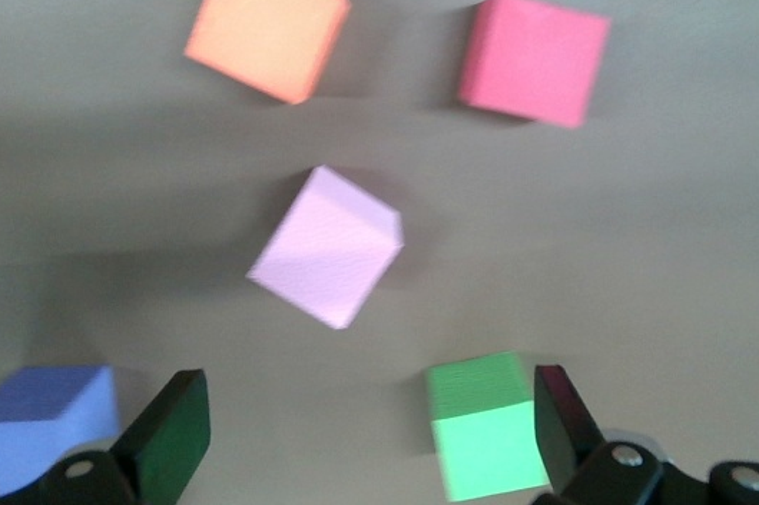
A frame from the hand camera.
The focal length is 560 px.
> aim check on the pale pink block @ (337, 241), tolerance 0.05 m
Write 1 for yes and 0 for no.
1
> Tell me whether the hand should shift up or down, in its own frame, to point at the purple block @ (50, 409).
To aim directly at the purple block @ (50, 409), the end effector must shift, in its own frame, down.
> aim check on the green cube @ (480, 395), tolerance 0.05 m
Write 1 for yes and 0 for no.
0
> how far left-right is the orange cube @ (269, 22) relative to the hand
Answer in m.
Probably 0.058 m left.
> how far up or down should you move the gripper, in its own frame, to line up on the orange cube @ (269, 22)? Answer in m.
For the arm to point straight at the orange cube @ (269, 22), its up/down shift in the gripper's own frame is 0.123 m up.
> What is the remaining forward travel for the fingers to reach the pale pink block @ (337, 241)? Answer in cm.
14.2 cm forward.
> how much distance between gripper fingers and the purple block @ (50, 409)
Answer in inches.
The fingertips are 10.9 in from the purple block @ (50, 409).
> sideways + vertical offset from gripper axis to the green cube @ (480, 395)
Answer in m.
Aligning the claw with the green cube @ (480, 395) in the gripper frame takes 0.058 m right and 0.100 m down.
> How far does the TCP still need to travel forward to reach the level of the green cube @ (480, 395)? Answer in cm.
17.3 cm ahead.
